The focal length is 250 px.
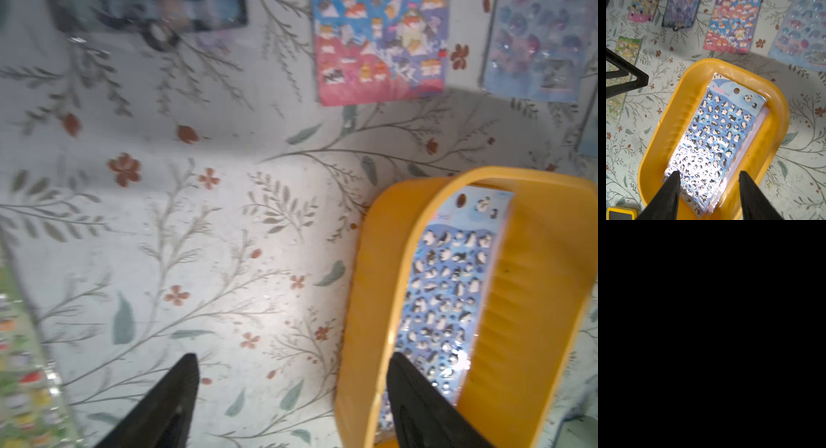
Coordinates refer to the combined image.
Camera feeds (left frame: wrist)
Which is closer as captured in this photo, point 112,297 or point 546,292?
point 112,297

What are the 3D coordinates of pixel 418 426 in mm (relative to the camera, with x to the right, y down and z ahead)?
(35, 56, 76)

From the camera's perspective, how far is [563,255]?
0.630 feet

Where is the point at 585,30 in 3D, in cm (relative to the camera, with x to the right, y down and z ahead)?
(23.1, -14.7, 21.0)

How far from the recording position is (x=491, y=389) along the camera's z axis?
231mm

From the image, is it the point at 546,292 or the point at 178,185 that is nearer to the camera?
the point at 178,185

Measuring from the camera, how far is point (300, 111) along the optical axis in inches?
6.31

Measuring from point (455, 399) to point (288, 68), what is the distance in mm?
311

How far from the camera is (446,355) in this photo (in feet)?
0.747

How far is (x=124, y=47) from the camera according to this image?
12.7 centimetres

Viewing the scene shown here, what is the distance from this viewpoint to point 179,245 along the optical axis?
15.7 cm

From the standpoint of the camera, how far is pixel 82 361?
15.6 cm

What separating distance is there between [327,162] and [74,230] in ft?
0.517

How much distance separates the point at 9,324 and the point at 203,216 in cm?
12.3

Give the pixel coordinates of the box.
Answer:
(372,295)

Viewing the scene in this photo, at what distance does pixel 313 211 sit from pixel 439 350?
0.166 metres

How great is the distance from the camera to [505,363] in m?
0.224

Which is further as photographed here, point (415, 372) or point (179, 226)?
point (179, 226)
